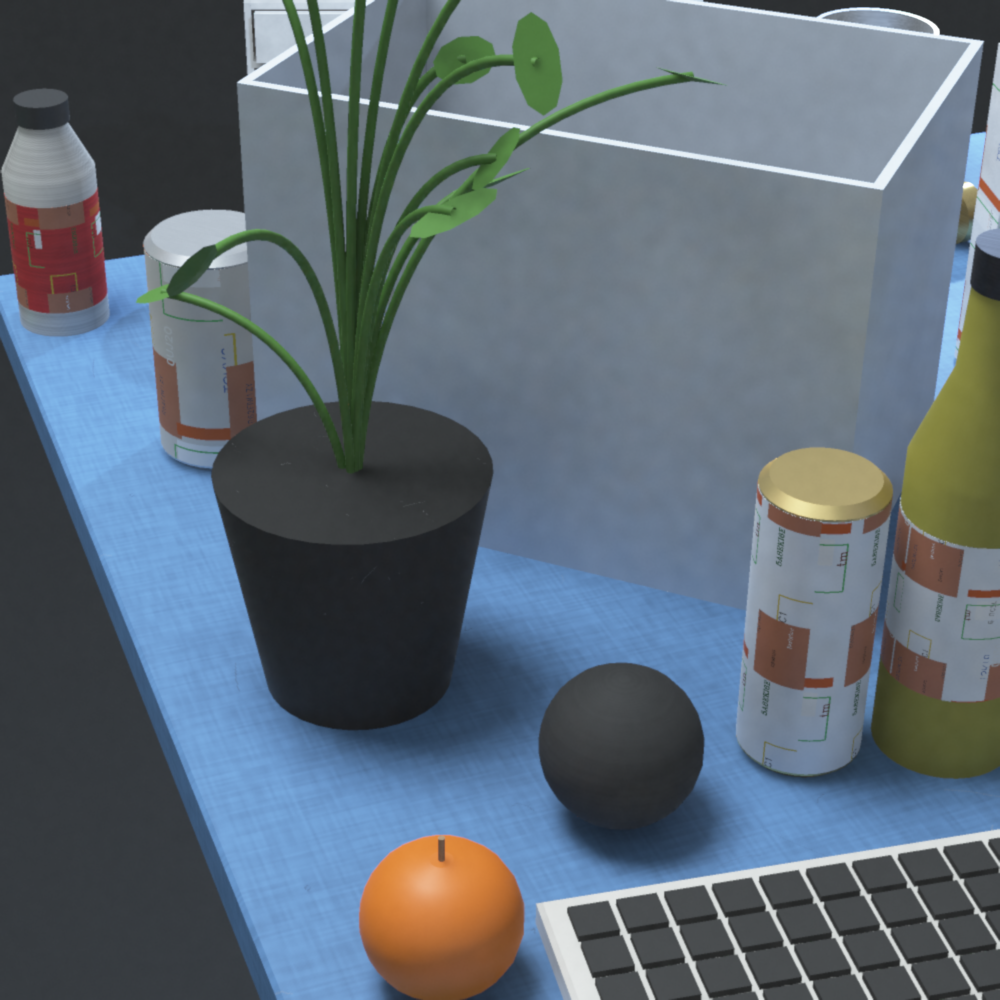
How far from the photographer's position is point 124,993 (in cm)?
197.4

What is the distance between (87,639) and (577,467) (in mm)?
1609

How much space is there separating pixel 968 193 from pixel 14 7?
11.720 feet

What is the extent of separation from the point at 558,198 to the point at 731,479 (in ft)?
0.49

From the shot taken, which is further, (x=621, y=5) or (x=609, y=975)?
(x=621, y=5)

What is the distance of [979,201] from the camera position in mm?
1131

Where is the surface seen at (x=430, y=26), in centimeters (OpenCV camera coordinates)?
(-3.7, -25.5, 110.2)

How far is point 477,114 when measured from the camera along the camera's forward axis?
3.665 ft

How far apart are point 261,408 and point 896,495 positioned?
1.066 ft

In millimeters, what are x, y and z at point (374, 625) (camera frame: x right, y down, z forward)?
(-52, 52, 845)

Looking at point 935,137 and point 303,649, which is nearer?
point 303,649

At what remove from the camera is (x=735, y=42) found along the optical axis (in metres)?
1.04

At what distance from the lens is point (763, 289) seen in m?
0.88

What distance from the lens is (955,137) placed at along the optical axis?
977mm

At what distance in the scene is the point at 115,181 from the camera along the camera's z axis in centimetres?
366.6

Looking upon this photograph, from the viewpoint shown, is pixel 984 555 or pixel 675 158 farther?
pixel 675 158

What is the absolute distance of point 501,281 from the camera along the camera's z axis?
0.93 m
